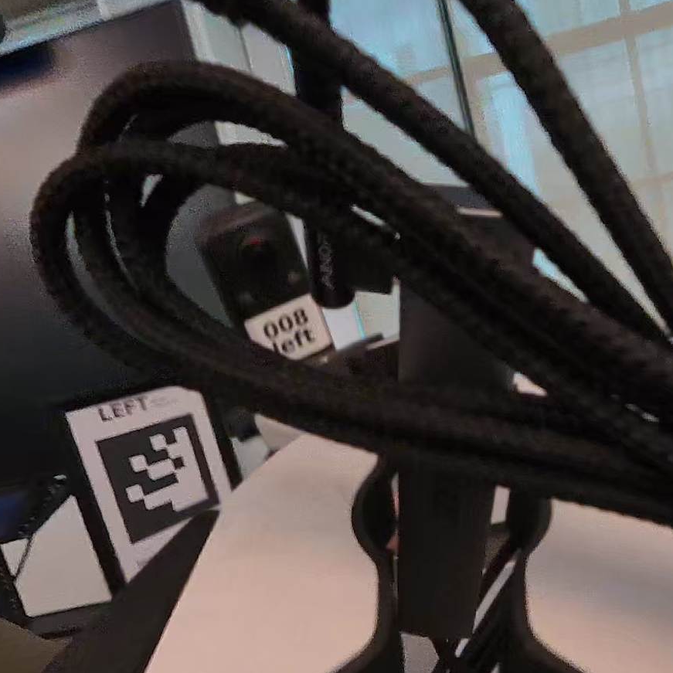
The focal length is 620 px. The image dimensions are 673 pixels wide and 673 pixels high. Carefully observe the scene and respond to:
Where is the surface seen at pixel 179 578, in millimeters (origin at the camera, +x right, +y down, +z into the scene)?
(-20, 33, 83)

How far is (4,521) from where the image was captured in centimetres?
167.3

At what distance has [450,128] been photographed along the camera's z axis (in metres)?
0.072

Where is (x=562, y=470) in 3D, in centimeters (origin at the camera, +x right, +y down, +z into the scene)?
(2.5, 1.5, 6.2)

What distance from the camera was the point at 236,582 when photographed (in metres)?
0.081

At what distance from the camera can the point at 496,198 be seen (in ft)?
0.246

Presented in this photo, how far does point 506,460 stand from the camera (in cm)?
6.6

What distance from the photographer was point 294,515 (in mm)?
92

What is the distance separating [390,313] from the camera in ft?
9.886

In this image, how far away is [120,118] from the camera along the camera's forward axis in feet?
0.277

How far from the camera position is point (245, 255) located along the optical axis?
32.2 cm
